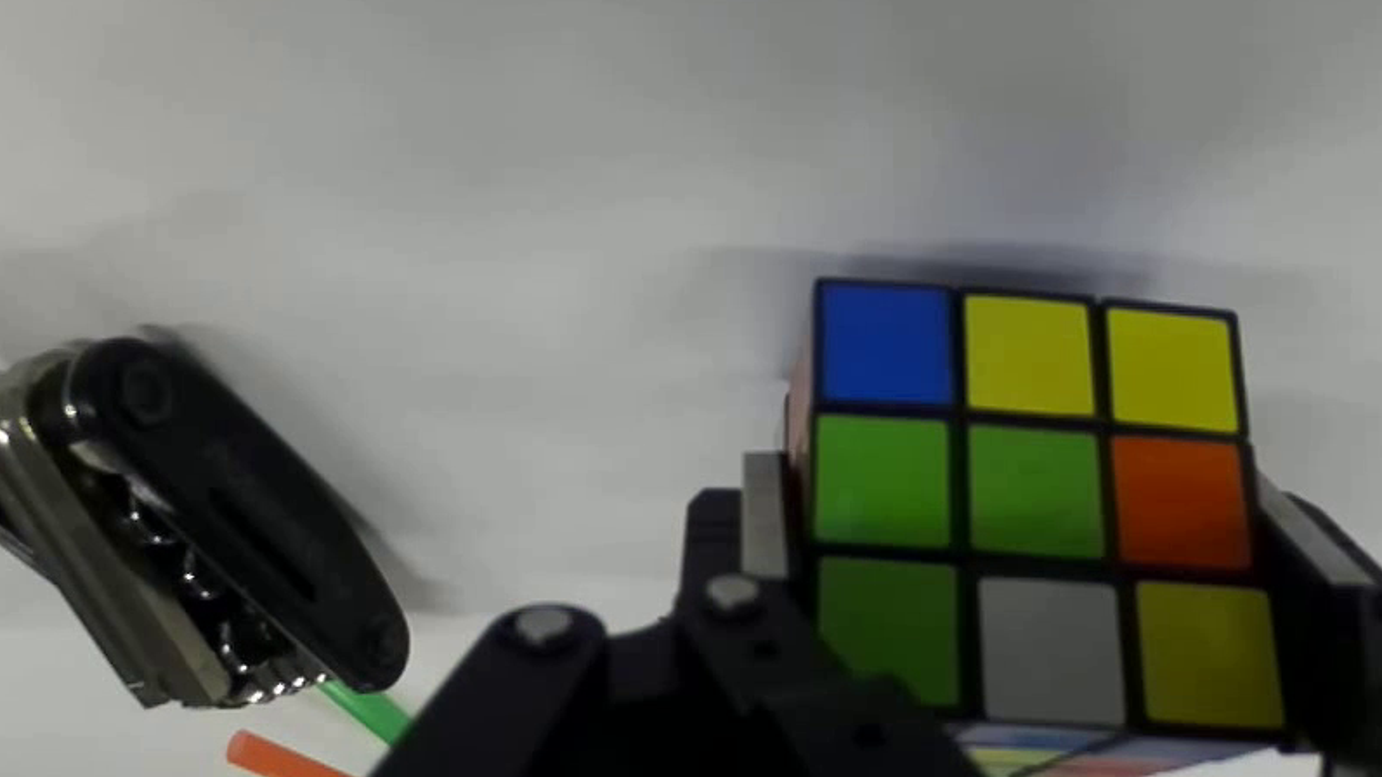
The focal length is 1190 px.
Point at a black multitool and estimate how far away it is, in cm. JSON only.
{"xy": [226, 481], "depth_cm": 19.9}
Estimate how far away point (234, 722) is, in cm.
31.2
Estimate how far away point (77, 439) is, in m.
0.18
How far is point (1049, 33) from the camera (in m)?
0.14
